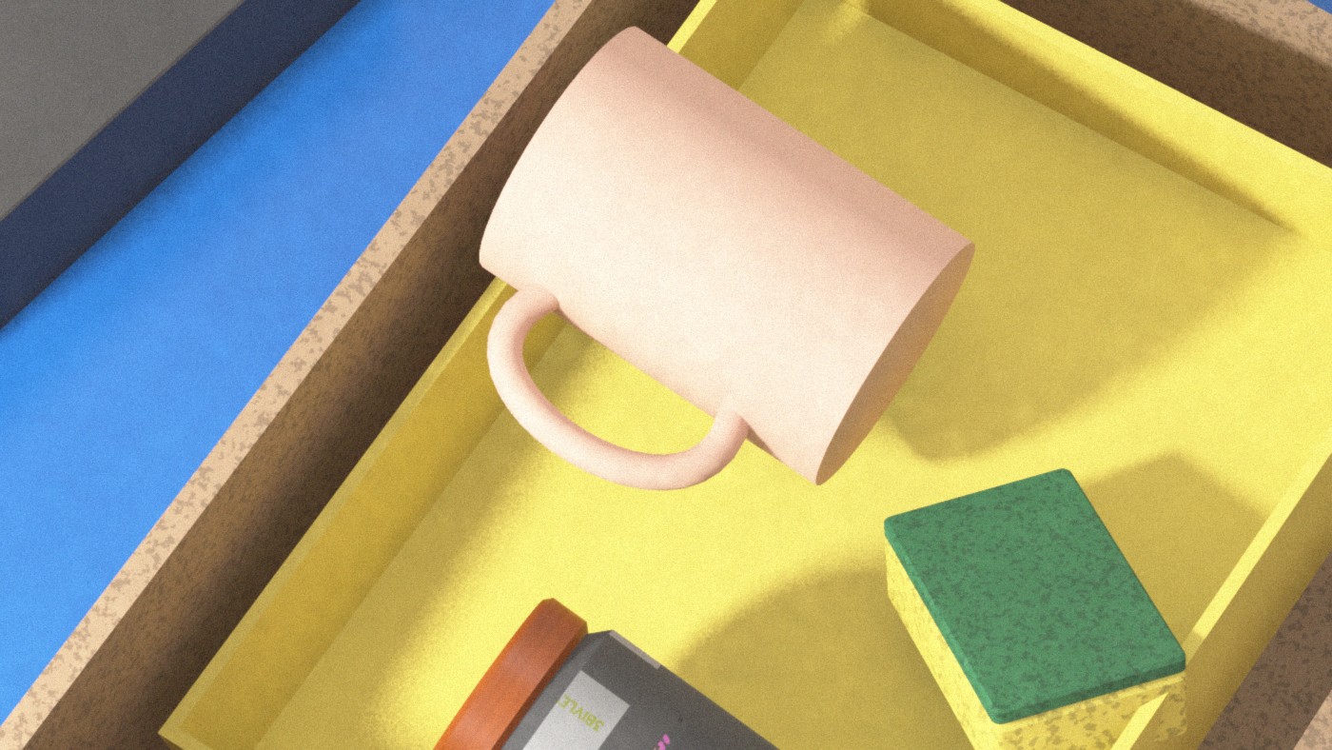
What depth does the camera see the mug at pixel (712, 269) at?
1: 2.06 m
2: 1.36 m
2: 1.36 m
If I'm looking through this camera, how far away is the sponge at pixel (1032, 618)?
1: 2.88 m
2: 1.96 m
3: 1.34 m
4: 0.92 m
3: 1.34 m
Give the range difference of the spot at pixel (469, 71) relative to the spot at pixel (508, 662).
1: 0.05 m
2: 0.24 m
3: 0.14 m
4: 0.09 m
2: 0.24 m
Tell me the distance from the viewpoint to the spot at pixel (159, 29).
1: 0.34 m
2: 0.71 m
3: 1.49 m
3: 1.49 m
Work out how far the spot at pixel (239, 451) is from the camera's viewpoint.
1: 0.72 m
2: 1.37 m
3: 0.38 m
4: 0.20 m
2: 1.37 m
